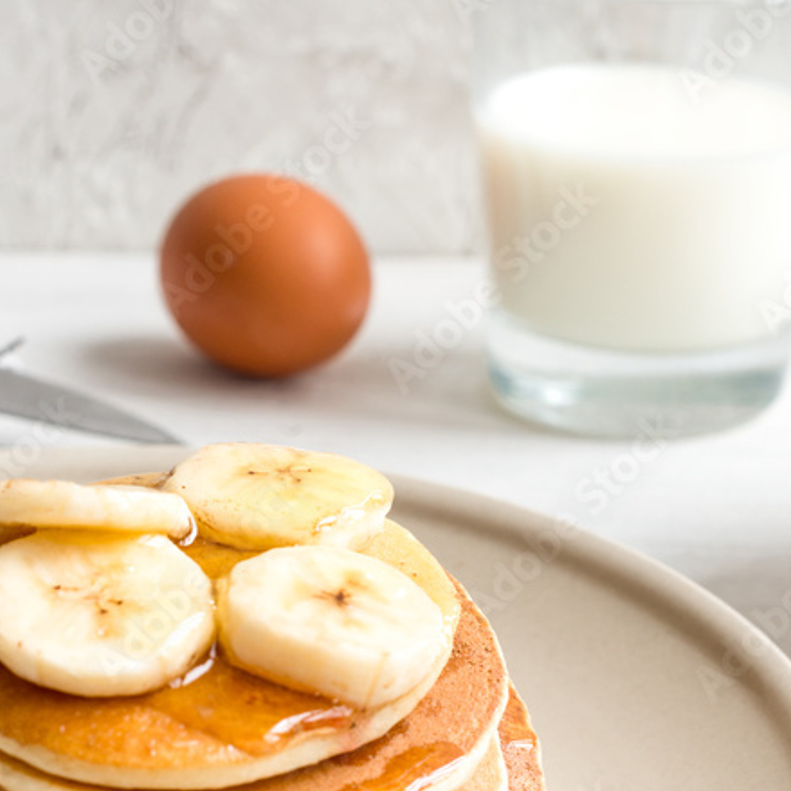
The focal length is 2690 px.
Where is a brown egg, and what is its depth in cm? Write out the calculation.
Location: (265, 274)
Endpoints: (172, 220), (357, 327)
Size in the image = sqrt((357 - 172)^2 + (327 - 220)^2) = 214 px
Real size: about 4.6 cm
Distance from the camera = focal length * real size / size in the image = 2690 * 4.6 / 214 = 57.8 cm
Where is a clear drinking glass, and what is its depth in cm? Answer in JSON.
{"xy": [647, 166], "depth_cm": 52.9}
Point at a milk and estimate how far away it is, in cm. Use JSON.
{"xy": [647, 202], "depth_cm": 53.3}
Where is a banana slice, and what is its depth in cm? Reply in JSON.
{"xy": [92, 611], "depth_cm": 35.6}
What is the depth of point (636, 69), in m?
0.554
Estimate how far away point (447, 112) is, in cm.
65.1
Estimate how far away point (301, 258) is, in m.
0.570
